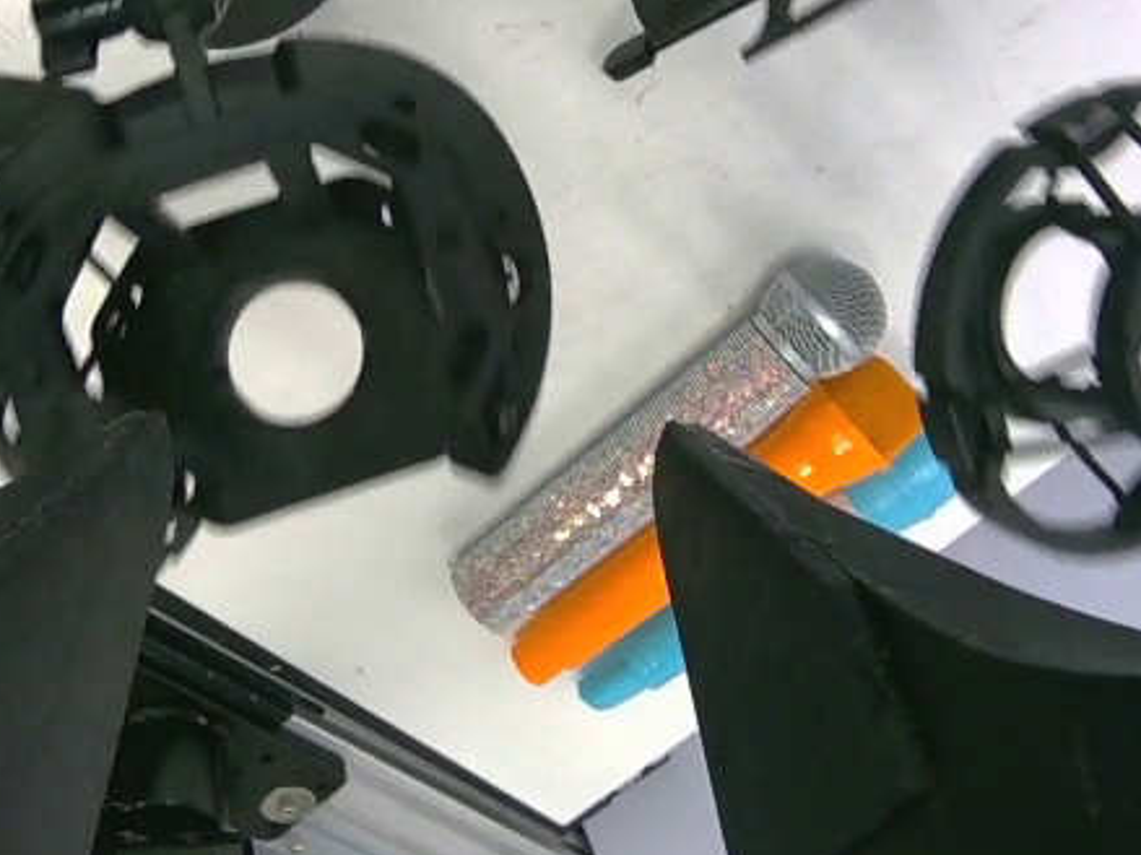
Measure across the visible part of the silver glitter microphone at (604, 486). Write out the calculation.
True size ~ 23.5 cm
Opposite edges: (460, 599), (871, 277)
Size in the image = sqrt((871 - 460)**2 + (599 - 277)**2) = 522 px
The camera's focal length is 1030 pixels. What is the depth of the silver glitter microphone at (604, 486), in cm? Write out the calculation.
Distance from the camera = focal length * true size / size in the image = 1030 * 23.5 / 522 = 46.4 cm
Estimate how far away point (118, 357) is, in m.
0.21
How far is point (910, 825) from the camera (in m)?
0.07
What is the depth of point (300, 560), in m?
0.49
